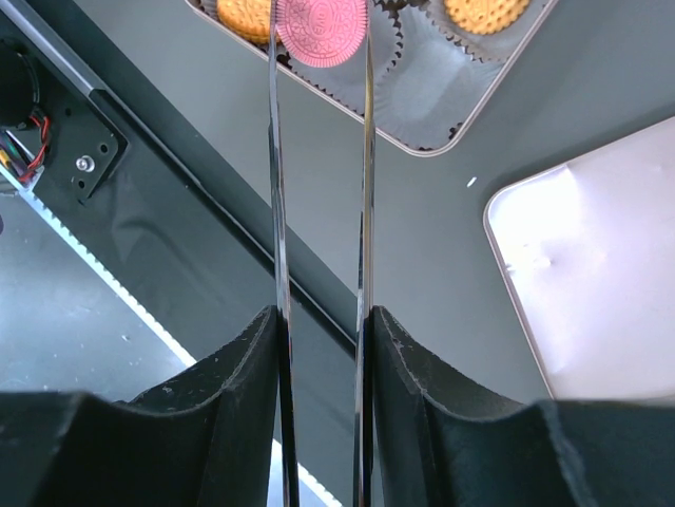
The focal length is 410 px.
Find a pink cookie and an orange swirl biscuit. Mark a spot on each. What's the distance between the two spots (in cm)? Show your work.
Pink cookie: at (322, 32), depth ≈ 20.1 cm
Orange swirl biscuit: at (490, 20), depth ≈ 22.9 cm
Offset across the image ≈ 9.6 cm
Depth offset = 22.9 − 20.1 = 2.8 cm
Distance = √(offset across the image² + depth offset²) = √(9.6² + 2.8²) = 10.0 cm
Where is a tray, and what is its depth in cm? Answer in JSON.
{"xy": [458, 132], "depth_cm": 22.2}
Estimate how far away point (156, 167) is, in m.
0.331
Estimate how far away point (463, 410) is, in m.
0.062
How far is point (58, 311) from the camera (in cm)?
40.1
